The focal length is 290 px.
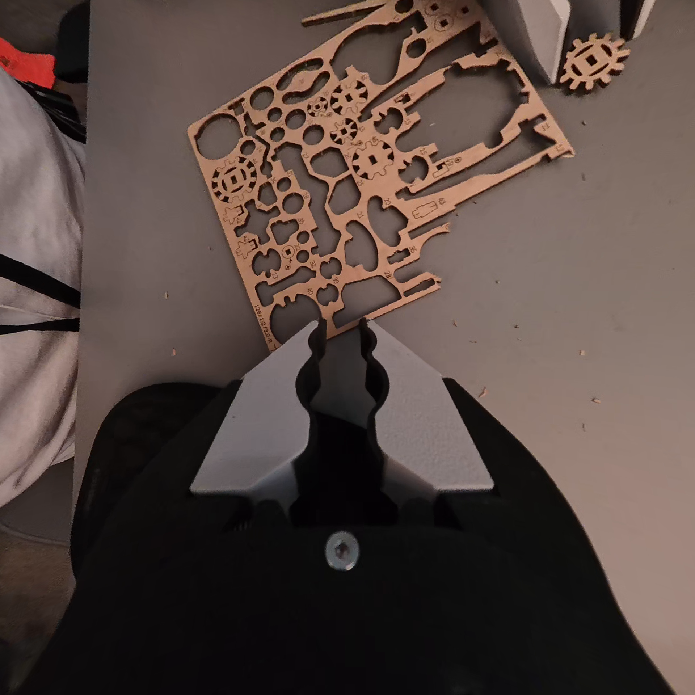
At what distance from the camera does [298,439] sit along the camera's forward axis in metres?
0.075

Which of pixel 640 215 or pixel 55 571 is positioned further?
pixel 55 571

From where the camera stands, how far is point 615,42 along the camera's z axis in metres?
0.145

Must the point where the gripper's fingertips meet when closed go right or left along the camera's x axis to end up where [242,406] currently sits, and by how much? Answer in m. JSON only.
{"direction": "left", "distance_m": 0.029}

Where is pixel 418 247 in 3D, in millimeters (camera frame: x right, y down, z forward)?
(37, -53, 154)

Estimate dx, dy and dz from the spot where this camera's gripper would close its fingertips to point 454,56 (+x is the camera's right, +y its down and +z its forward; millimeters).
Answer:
(62, -151, 11)

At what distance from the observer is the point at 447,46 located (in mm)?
166

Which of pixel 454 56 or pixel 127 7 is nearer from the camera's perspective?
pixel 454 56

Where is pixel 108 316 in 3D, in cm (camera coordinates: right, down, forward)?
(-15.4, -2.0, 18.8)

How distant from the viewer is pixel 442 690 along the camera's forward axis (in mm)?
37

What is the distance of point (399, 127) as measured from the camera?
162 millimetres

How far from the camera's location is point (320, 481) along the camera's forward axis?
0.446ft

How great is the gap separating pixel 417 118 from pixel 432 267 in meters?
0.083

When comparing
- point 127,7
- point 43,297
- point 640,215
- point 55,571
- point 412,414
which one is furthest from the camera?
point 55,571

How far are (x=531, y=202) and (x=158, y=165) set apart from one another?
229mm

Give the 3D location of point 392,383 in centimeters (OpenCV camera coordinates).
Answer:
(1.4, 1.1, 9.3)

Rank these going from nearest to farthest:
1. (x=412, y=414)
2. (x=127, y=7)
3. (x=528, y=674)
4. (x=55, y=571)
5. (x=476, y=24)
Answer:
(x=528, y=674)
(x=412, y=414)
(x=476, y=24)
(x=127, y=7)
(x=55, y=571)

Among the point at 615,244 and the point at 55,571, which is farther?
the point at 55,571

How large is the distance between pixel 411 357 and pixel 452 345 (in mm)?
54

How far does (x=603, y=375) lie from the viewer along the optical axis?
13.6cm

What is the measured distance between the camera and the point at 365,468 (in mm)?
135

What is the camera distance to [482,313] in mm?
149

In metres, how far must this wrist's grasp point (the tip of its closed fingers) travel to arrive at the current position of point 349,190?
0.079

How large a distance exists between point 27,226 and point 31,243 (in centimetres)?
1.0

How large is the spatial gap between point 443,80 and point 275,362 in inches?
7.10

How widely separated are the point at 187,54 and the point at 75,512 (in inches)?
11.53

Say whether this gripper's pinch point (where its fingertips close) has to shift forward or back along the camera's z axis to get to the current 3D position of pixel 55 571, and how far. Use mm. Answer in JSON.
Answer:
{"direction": "forward", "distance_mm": 808}
